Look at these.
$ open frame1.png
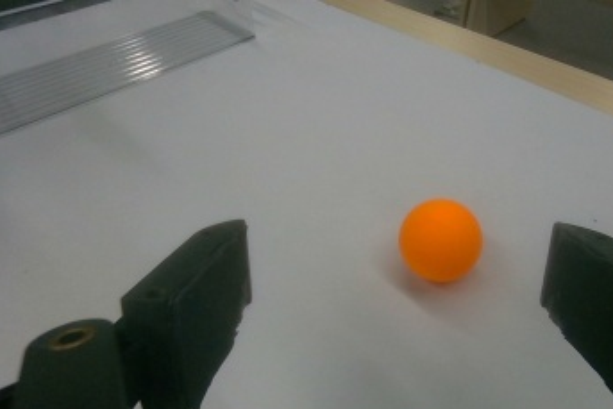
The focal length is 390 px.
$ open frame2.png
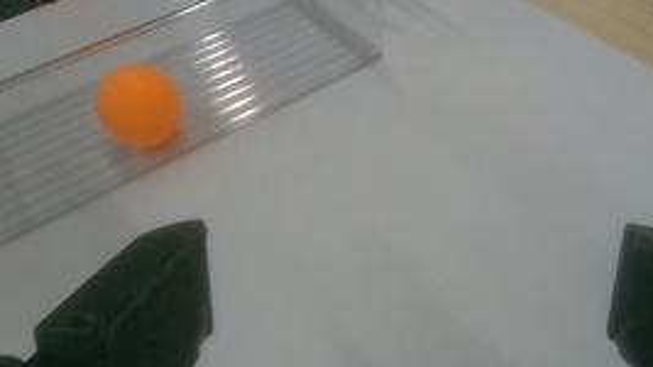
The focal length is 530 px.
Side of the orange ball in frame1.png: right.
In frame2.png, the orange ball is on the left.
